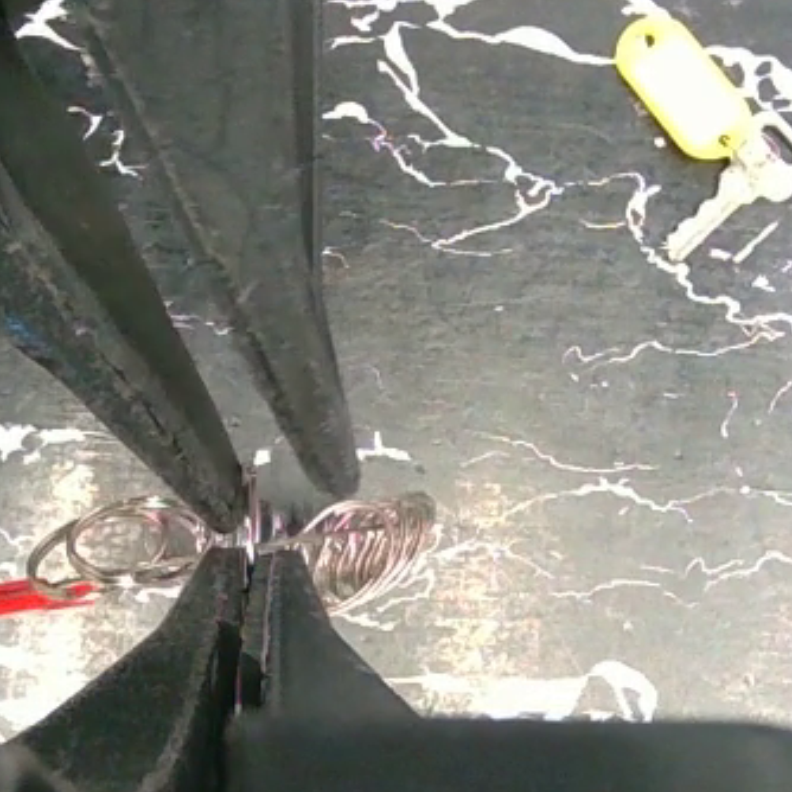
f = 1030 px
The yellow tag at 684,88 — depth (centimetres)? 29.9
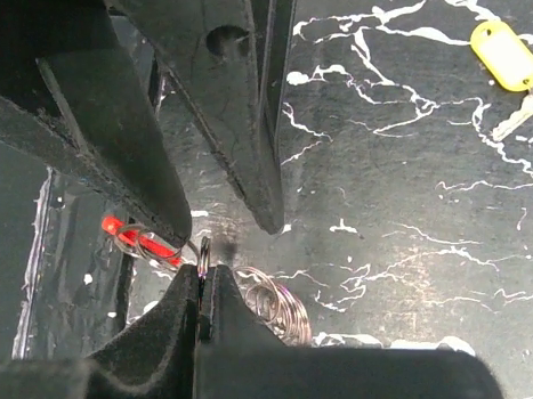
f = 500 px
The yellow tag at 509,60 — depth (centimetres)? 28.8
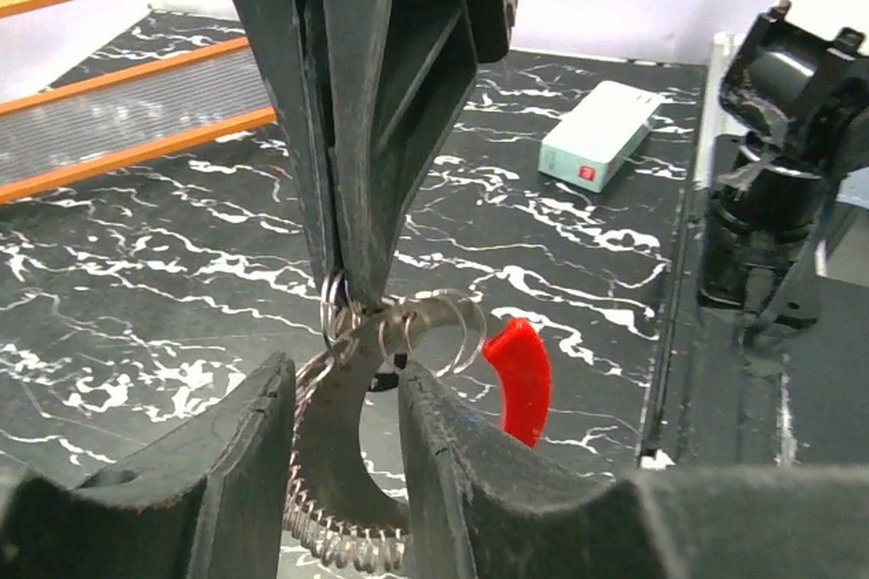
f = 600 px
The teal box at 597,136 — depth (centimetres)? 48.3
